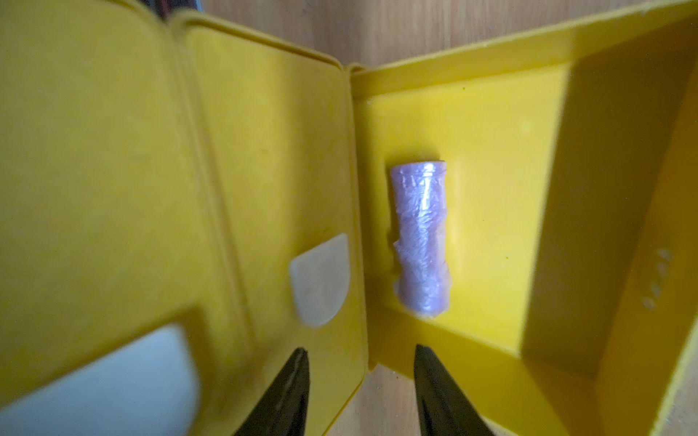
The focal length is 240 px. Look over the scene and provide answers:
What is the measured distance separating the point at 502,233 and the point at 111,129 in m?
0.190

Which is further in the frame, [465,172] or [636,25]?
[465,172]

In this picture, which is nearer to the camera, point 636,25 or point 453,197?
point 636,25

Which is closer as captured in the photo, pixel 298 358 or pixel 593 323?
pixel 298 358

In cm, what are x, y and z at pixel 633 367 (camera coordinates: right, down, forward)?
(13.8, 6.9, 12.2)

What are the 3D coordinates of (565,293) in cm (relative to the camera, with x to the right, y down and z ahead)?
(12.9, 4.2, 15.2)

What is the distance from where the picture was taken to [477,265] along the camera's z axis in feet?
0.584

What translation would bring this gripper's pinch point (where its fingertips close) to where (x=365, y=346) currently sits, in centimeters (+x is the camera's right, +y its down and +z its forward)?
(0.5, 3.0, 7.1)

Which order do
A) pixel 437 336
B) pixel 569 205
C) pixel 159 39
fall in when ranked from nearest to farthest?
pixel 159 39 → pixel 569 205 → pixel 437 336

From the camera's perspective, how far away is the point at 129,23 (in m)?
0.061

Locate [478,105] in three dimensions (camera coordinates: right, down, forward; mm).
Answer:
(75, -67, 152)

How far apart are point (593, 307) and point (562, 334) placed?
2.6 cm

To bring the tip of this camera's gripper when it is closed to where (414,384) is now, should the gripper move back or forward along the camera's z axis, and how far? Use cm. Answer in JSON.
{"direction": "back", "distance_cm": 2.2}

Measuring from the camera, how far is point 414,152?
0.181 m

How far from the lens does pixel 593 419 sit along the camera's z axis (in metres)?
0.142

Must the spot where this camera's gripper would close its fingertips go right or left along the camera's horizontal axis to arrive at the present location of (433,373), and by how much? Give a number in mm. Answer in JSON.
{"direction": "right", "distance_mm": 22}

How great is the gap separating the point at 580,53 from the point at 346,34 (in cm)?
15.3

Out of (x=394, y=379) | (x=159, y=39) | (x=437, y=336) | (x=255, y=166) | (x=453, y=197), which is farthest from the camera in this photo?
(x=394, y=379)

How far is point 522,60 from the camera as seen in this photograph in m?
0.116

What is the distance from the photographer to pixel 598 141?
0.414 feet

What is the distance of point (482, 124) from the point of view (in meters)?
0.153

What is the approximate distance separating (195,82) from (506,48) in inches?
4.54

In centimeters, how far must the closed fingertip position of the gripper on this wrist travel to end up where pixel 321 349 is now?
4.3

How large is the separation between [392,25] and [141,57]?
6.31 inches

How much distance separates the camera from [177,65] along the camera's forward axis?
0.070m

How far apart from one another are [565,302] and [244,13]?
0.362 meters

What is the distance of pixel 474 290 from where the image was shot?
18.4 centimetres
